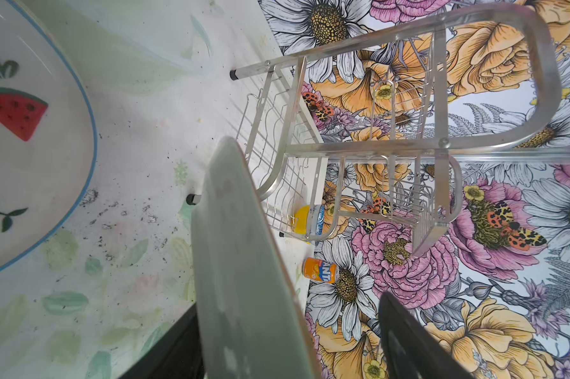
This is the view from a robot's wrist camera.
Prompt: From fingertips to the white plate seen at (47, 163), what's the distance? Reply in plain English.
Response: The distance from the fingertips to the white plate seen at (47, 163) is 0.232 m.

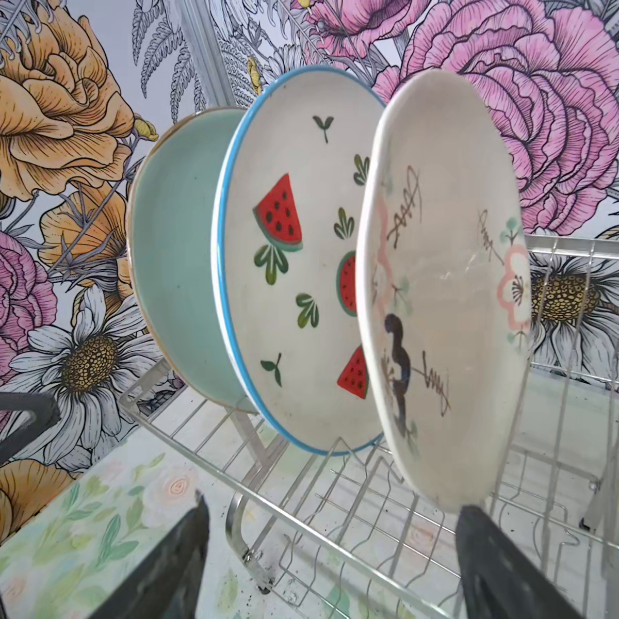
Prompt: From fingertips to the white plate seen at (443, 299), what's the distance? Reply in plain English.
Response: The distance from the fingertips to the white plate seen at (443, 299) is 0.130 m.

